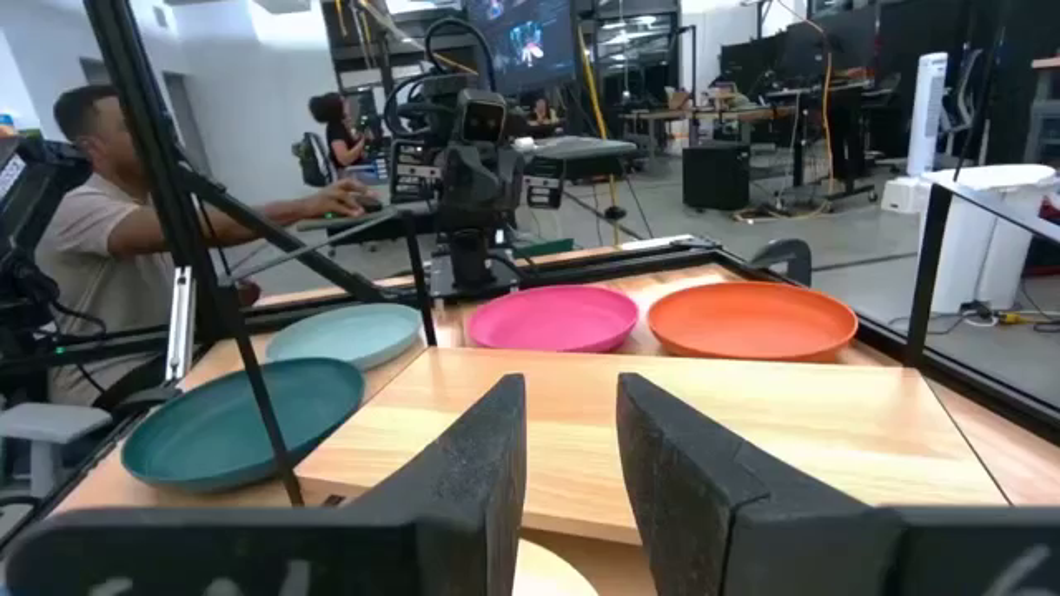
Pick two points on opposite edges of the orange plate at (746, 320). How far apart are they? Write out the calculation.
True size ~ 19.6 cm
Edge pixels: (650, 316), (856, 325)
Size in pixels = sqrt((856 - 650)**2 + (325 - 316)**2) = 206 px
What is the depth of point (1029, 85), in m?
3.33
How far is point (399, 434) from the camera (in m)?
0.38
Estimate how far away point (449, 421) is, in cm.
39.2
